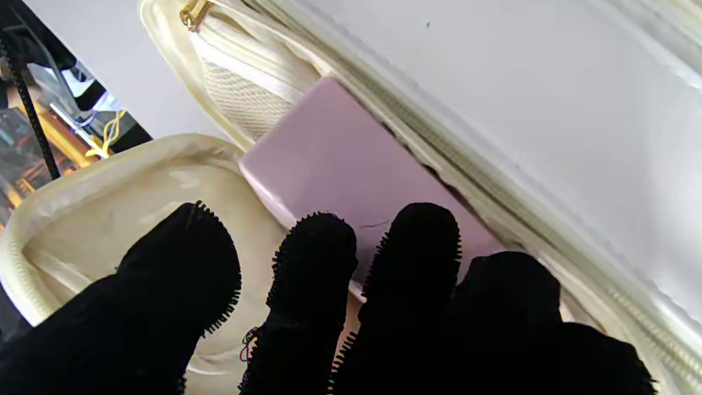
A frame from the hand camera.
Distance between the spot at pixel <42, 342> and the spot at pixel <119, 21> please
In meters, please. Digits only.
0.537
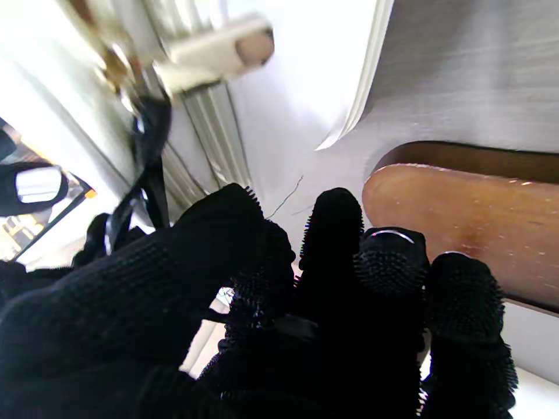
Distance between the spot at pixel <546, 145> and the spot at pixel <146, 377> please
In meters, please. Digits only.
0.145
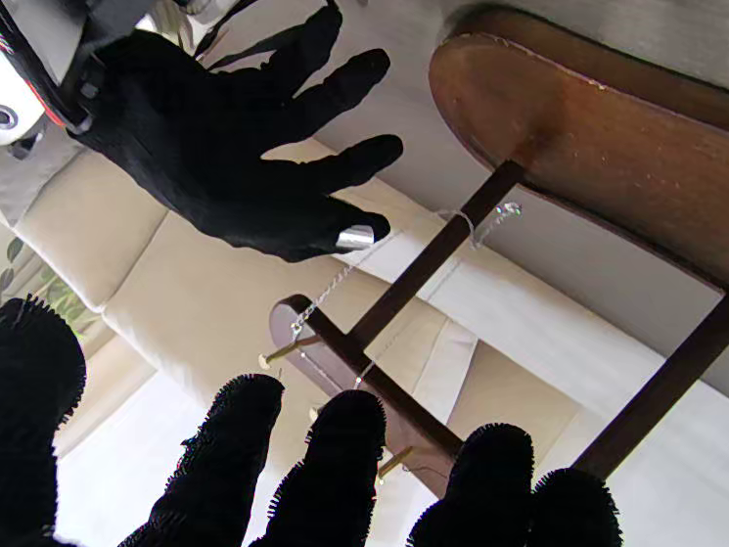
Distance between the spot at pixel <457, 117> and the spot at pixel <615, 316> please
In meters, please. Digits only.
0.230
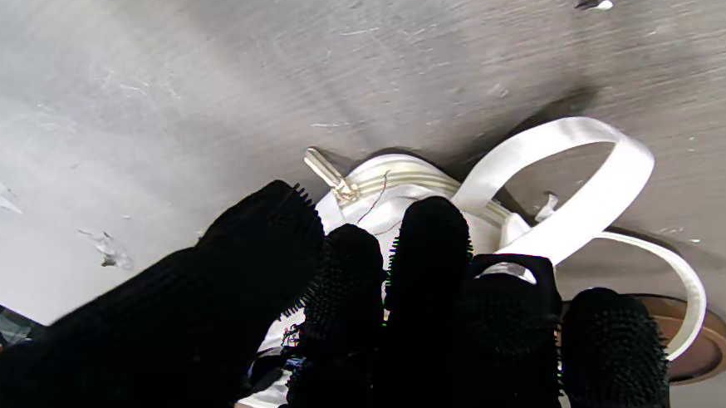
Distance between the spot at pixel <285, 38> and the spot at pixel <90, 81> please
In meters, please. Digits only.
0.142
